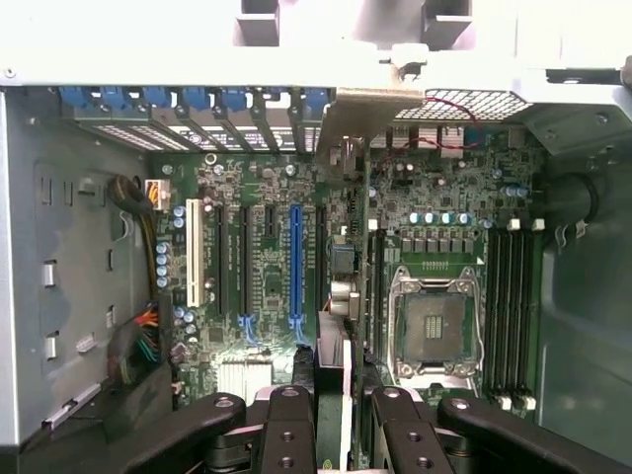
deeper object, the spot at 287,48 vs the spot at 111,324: The spot at 111,324.
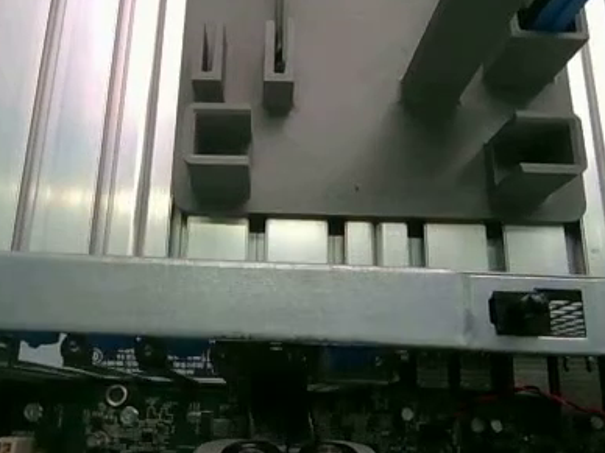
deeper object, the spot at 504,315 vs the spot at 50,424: The spot at 50,424.
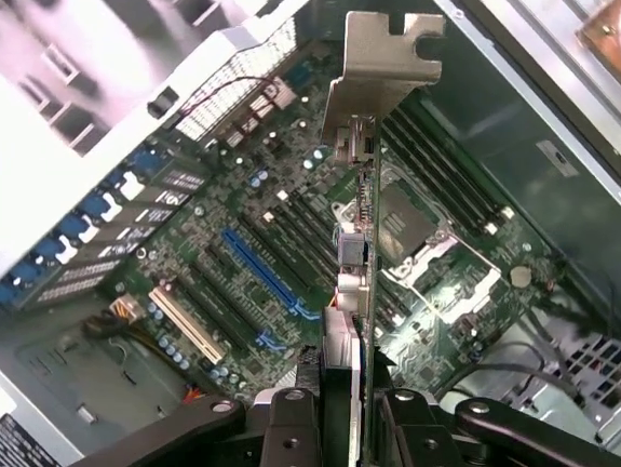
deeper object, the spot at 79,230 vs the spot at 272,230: The spot at 272,230.
